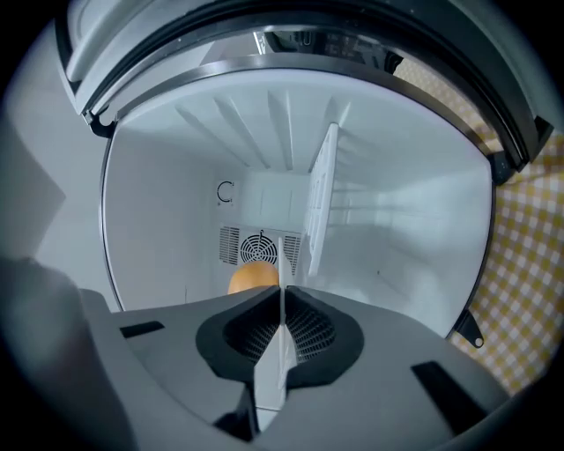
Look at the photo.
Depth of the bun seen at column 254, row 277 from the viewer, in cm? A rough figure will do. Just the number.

14

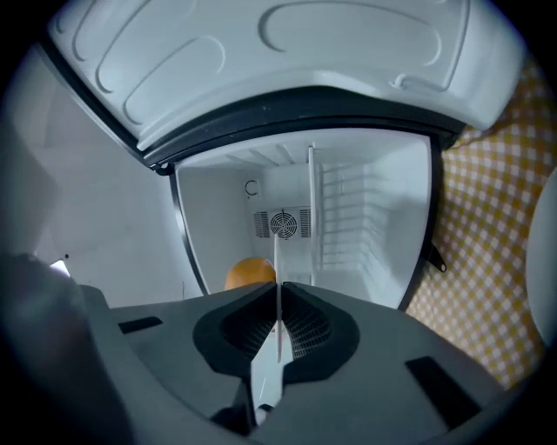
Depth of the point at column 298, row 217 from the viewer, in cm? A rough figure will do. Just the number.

39

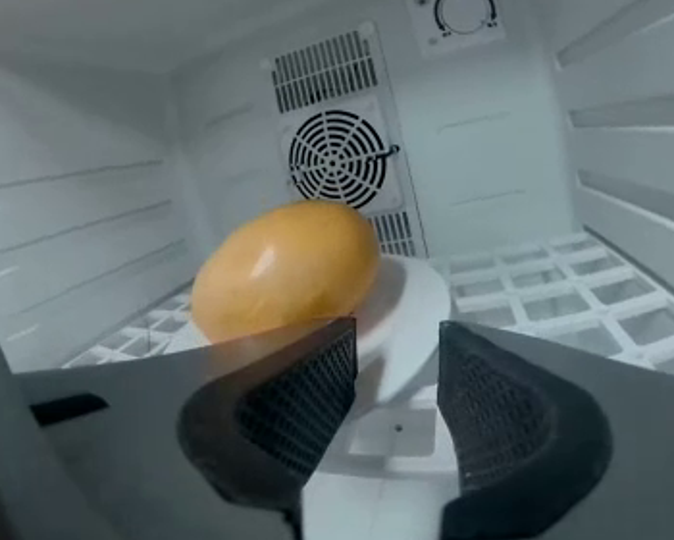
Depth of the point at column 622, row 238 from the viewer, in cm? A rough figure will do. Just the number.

12

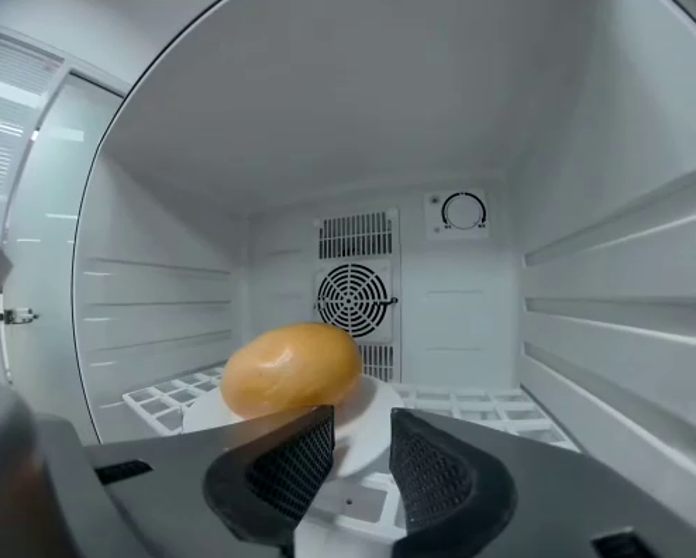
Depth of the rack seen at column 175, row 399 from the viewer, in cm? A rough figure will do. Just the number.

15

